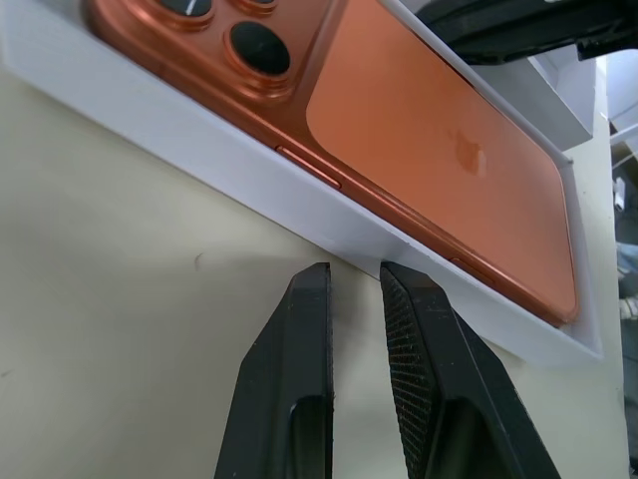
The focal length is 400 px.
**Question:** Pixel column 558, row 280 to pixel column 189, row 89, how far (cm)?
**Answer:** 12.9 centimeters

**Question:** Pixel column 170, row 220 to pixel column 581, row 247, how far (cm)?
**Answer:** 16.6 centimeters

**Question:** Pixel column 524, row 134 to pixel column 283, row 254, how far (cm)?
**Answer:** 14.1 centimeters

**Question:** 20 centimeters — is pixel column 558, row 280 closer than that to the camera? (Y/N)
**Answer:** Y

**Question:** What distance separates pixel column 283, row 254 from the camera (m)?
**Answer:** 0.105 meters

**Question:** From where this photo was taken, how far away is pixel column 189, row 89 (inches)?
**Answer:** 3.2 inches

